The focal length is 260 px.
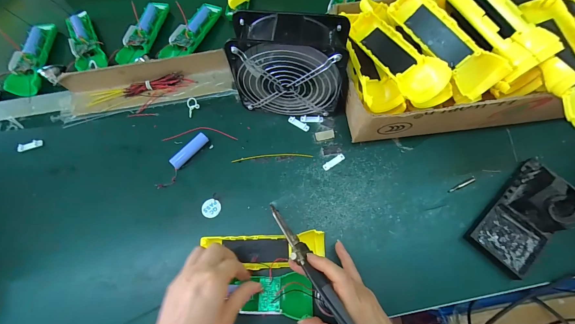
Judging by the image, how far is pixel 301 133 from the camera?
42.4cm

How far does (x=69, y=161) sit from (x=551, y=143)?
30.03 inches

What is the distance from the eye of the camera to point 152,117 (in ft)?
1.463

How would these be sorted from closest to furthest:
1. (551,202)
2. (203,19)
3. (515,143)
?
(551,202) → (515,143) → (203,19)

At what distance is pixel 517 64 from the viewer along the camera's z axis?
0.304 meters

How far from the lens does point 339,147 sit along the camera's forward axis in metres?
0.413

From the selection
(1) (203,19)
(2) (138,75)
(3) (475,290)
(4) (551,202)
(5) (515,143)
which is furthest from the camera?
(1) (203,19)

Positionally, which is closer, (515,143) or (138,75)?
(515,143)

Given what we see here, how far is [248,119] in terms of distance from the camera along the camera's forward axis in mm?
437

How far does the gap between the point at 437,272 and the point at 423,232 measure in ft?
0.175

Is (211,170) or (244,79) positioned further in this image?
(211,170)

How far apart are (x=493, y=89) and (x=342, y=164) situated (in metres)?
0.218

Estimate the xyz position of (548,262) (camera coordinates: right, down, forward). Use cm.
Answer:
(33.1, 12.7, 33.1)

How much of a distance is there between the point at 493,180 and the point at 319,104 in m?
0.280

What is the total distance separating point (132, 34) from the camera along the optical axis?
1.621 feet

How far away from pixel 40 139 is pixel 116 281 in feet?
0.931

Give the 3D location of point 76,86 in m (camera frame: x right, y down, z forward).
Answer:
(-0.367, -0.132, 0.450)

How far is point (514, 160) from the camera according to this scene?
1.311 ft

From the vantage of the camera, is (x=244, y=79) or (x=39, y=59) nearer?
(x=244, y=79)

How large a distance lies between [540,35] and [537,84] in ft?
0.213

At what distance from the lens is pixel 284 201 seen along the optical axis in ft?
1.257

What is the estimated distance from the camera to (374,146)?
1.357 ft

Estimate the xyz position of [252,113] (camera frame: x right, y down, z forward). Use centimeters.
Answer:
(-5.9, -8.3, 43.9)
